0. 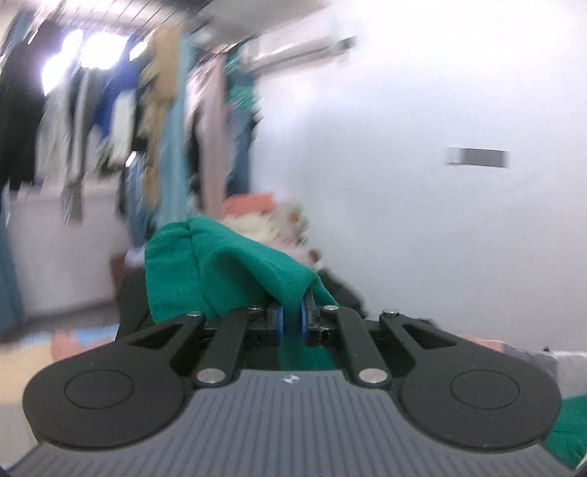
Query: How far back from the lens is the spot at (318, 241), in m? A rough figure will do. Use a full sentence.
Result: The distance from the camera to the spot at (318, 241) is 1.9 meters.
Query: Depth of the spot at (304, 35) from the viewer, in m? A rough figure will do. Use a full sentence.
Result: The estimated depth of the spot at (304, 35) from the camera is 1.4 meters.
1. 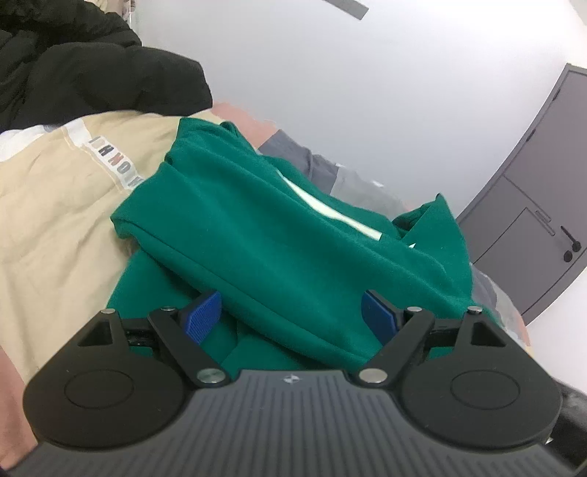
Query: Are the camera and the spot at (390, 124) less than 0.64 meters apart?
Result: no
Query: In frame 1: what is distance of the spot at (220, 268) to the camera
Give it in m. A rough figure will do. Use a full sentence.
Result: Relative to the camera, the spot at (220, 268) sits at a depth of 0.2 meters.
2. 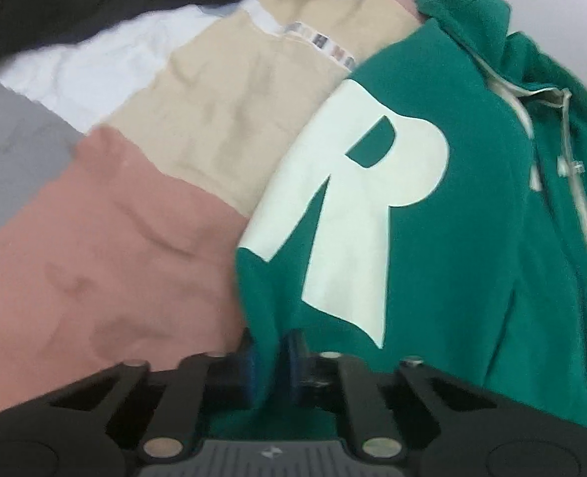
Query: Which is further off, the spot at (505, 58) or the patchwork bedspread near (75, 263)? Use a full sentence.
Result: When the spot at (505, 58) and the patchwork bedspread near (75, 263) are compared by camera distance, the farther is the spot at (505, 58).
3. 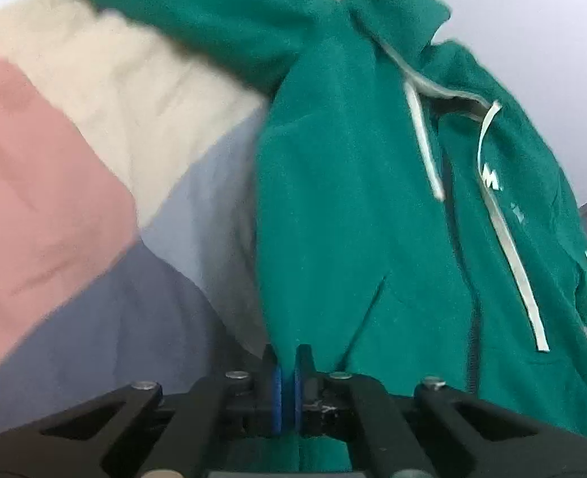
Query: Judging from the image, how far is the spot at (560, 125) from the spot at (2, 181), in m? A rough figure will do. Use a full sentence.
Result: The distance separating the spot at (560, 125) and the spot at (2, 181) is roughly 2.0 meters.
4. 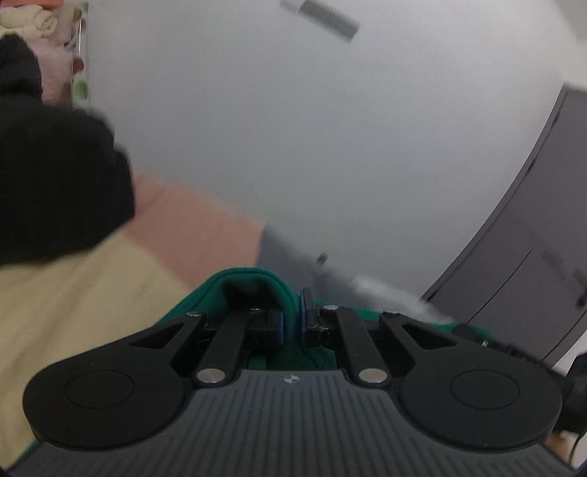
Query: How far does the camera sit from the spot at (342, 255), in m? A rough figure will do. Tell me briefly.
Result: The depth of the spot at (342, 255) is 1.5 meters.
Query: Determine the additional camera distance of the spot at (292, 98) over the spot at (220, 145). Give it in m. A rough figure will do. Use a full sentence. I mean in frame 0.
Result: The depth gap between the spot at (220, 145) and the farther spot at (292, 98) is 0.4 meters.
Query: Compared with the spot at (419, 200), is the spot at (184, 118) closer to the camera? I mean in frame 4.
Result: yes
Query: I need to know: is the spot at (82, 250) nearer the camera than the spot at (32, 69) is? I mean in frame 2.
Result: yes
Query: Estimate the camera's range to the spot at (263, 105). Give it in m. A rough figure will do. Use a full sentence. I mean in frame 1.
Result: From the lens, the spot at (263, 105) is about 1.4 meters away.
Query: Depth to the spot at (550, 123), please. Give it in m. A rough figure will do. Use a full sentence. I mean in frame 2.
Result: The range from the camera to the spot at (550, 123) is 0.4 meters.
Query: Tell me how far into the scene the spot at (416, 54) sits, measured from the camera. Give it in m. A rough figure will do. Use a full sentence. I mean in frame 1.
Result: From where the picture was taken, the spot at (416, 54) is about 1.1 meters away.
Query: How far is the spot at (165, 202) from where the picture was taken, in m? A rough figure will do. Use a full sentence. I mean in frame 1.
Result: The photo places the spot at (165, 202) at a depth of 0.2 meters.
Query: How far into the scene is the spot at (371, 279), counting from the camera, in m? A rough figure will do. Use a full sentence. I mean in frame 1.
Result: Relative to the camera, the spot at (371, 279) sits at a depth of 0.2 meters.
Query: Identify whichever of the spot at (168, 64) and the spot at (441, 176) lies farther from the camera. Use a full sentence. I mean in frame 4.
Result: Of the spot at (168, 64) and the spot at (441, 176), the one farther from the camera is the spot at (441, 176).
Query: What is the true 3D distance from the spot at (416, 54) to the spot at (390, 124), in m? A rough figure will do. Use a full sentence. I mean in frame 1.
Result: The vector from the spot at (416, 54) to the spot at (390, 124) has a length of 0.4 meters.
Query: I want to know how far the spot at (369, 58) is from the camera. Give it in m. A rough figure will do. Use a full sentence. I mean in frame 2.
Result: The distance between the lens and the spot at (369, 58) is 0.3 meters.
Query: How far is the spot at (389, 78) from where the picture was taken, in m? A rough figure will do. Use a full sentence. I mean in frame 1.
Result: From the look of it, the spot at (389, 78) is 1.2 meters from the camera.
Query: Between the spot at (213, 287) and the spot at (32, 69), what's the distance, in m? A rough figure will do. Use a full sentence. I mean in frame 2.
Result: The segment joining the spot at (213, 287) and the spot at (32, 69) has a length of 0.2 meters.
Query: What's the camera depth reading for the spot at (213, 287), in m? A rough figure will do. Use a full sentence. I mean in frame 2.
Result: The spot at (213, 287) has a depth from the camera of 0.2 meters.
